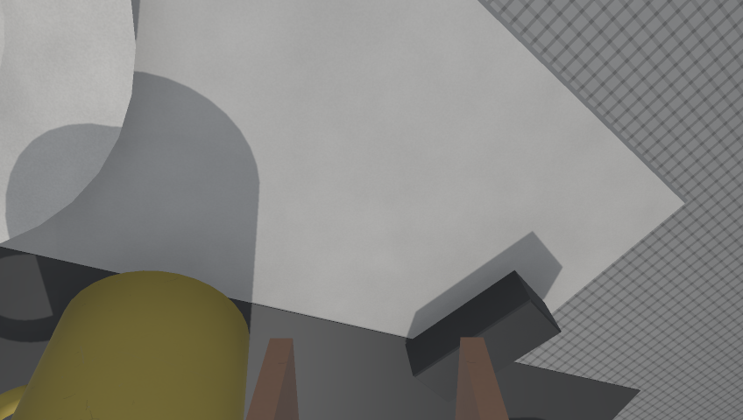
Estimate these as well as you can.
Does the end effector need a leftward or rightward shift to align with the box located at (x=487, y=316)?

Easy: right.

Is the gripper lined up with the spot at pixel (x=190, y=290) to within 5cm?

nope

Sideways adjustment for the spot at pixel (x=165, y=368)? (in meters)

Approximately 0.076m to the left.

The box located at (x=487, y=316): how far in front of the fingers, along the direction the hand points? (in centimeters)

Around 12.7cm to go.

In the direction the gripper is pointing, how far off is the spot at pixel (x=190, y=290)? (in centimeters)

Around 11.1cm to go.

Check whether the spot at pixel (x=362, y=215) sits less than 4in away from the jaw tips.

nope

